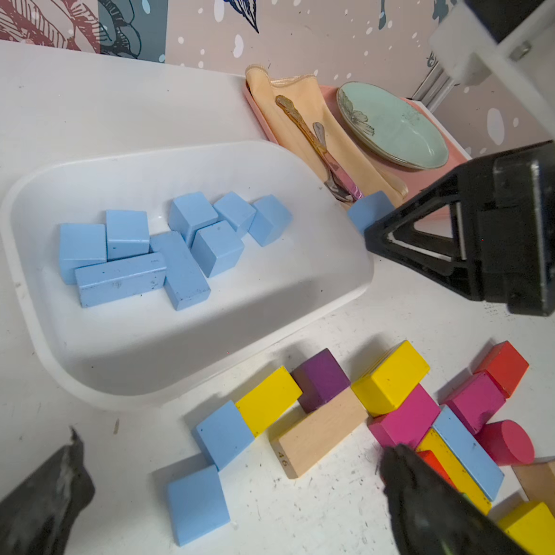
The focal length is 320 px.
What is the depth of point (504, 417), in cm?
30.0
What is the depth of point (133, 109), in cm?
36.9
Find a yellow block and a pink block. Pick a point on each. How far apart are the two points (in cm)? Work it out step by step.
Yellow block: at (272, 397), depth: about 22.7 cm
Pink block: at (402, 427), depth: about 24.3 cm
Gap across the image: about 10.4 cm
Depth gap = 24.3 - 22.7 = 1.6 cm
Distance = sqrt(gap across the image^2 + depth gap^2) = sqrt(10.4^2 + 1.6^2) = 10.5 cm
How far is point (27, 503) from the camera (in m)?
0.071
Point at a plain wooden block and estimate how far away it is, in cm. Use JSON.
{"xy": [301, 447], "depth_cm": 21.3}
